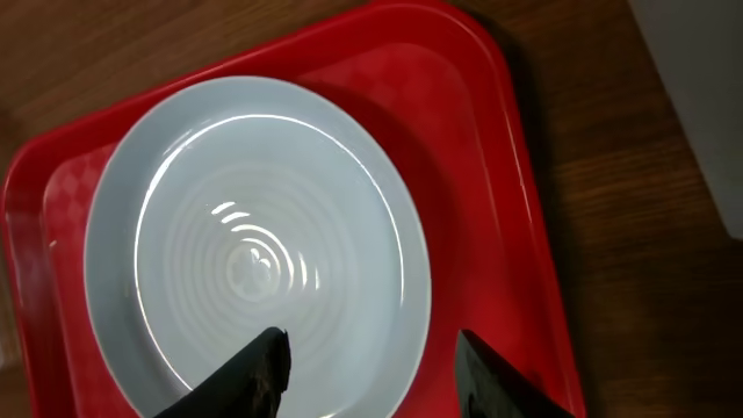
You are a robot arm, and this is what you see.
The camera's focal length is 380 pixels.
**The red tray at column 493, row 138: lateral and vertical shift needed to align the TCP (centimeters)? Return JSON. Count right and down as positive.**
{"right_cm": 5.1, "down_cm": -3.3}

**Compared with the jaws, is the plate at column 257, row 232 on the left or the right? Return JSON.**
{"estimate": "left"}

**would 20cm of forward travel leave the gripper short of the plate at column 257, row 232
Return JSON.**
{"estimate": false}

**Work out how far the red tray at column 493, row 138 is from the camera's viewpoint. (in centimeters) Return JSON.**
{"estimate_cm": 15.5}

